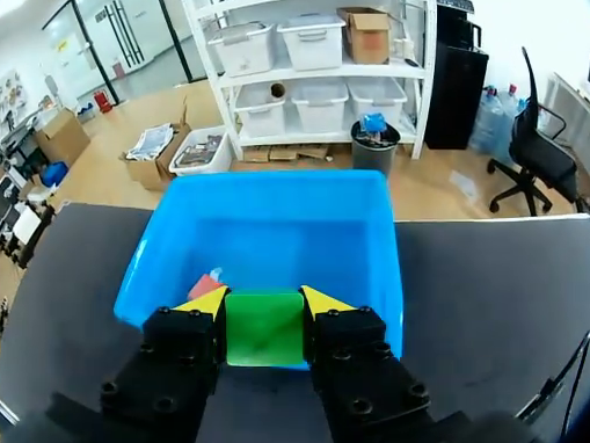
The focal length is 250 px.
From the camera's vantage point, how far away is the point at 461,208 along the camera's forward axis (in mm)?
1085

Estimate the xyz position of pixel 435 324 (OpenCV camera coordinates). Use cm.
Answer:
(13.4, 9.9, 19.1)

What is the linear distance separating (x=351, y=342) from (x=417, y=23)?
1648mm

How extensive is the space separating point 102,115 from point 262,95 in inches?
128.44

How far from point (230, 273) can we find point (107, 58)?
13.672 ft

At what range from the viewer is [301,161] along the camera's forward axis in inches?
56.65

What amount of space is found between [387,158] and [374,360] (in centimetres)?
118.4

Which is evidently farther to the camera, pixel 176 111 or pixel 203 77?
pixel 203 77

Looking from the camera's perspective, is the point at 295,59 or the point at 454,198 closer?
the point at 295,59

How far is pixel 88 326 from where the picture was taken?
0.712ft

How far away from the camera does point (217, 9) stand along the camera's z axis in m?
0.77

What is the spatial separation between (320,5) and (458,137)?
1.18 m

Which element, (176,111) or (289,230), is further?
(176,111)

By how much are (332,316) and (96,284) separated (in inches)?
13.33

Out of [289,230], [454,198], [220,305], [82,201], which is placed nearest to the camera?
[220,305]

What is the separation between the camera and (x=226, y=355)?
0.323ft

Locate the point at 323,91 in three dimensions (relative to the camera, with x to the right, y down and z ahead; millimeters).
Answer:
(169, -702, 1192)

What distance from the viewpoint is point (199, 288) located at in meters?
0.21

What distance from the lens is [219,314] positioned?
96mm

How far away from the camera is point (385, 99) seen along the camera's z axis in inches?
42.78

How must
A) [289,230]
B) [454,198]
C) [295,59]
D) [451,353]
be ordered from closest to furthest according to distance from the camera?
[451,353] → [289,230] → [295,59] → [454,198]

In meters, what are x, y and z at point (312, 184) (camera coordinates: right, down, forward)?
(0.017, -0.035, 0.236)

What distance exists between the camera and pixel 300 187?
0.788ft
